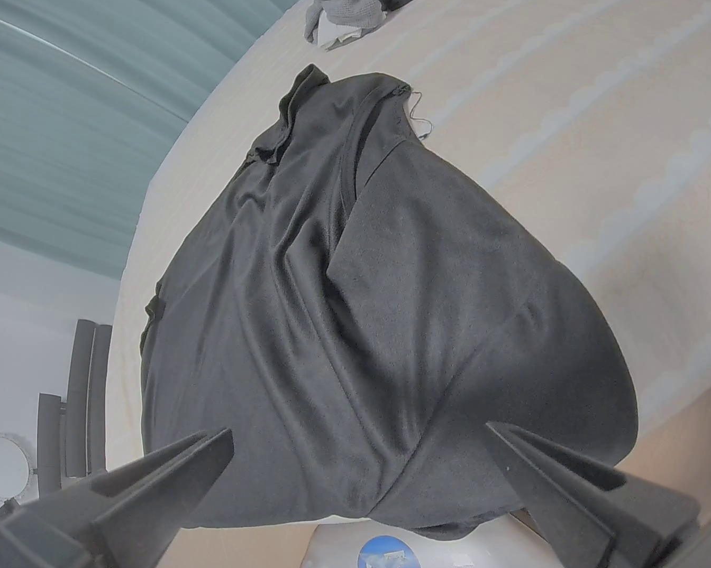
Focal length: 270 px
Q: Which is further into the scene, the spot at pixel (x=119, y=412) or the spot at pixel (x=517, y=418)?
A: spot at pixel (x=119, y=412)
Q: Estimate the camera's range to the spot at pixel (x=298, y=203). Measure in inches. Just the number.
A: 9.4
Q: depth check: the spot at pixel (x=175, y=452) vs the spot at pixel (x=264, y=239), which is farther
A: spot at pixel (x=264, y=239)
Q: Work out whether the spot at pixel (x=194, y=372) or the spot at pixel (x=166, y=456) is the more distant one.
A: spot at pixel (x=194, y=372)
